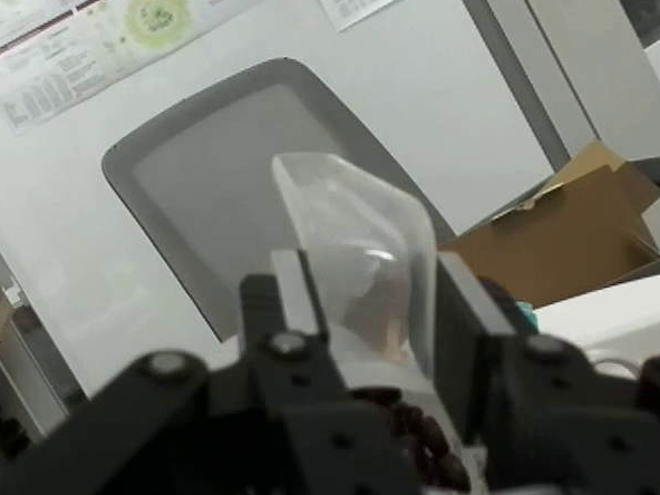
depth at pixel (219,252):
114 centimetres.
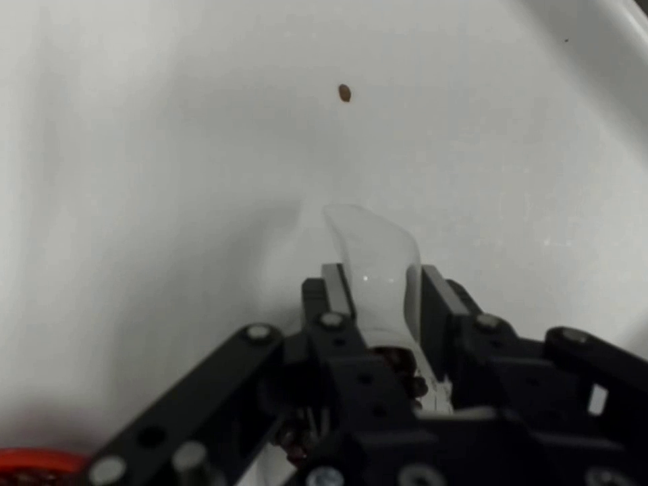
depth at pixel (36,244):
22 centimetres.
